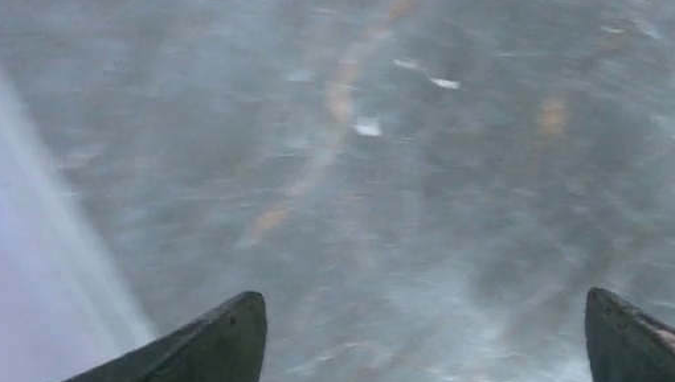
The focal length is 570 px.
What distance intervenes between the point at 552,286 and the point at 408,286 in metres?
0.077

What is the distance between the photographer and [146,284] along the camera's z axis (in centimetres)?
36.4

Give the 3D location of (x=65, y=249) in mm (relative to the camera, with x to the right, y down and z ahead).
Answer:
(-167, 37, 385)

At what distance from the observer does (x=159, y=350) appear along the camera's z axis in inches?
4.12

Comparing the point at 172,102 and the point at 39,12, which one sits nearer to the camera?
the point at 172,102

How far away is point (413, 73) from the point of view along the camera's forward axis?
0.303 metres

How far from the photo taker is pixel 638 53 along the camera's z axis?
263mm

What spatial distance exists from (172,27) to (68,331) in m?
0.201

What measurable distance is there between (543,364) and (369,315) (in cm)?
9.7

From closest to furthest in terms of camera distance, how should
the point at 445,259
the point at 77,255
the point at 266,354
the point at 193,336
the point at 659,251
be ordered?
the point at 193,336 < the point at 659,251 < the point at 445,259 < the point at 266,354 < the point at 77,255

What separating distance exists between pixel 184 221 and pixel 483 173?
17.8cm

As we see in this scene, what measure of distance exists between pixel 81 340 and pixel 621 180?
1.105 ft

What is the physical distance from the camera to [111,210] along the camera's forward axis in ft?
1.218

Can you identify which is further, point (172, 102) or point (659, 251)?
point (172, 102)

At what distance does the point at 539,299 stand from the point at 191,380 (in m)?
0.220

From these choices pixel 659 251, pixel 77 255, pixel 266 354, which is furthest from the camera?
pixel 77 255

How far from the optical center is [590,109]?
0.889ft

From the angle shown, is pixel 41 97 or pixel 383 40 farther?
pixel 41 97

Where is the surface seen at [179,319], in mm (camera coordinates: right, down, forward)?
(-93, 78, 357)

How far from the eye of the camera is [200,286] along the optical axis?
1.152 feet

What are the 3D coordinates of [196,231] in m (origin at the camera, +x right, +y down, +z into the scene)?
(-0.081, 0.025, 0.351)

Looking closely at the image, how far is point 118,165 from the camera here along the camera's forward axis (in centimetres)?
36.9

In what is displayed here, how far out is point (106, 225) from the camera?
37.3cm
